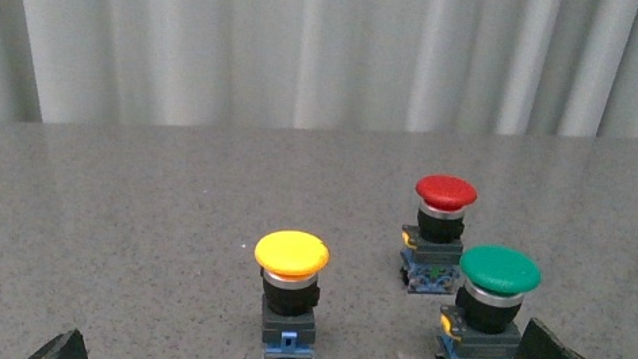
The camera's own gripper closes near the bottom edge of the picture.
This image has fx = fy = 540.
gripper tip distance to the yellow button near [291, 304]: 18 cm.
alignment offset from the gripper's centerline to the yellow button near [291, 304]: 2 cm to the right, 11 cm down.
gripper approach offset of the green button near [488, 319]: 14 cm.
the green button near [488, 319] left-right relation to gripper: Right.
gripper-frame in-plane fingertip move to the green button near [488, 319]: 11 cm to the right, 11 cm down.
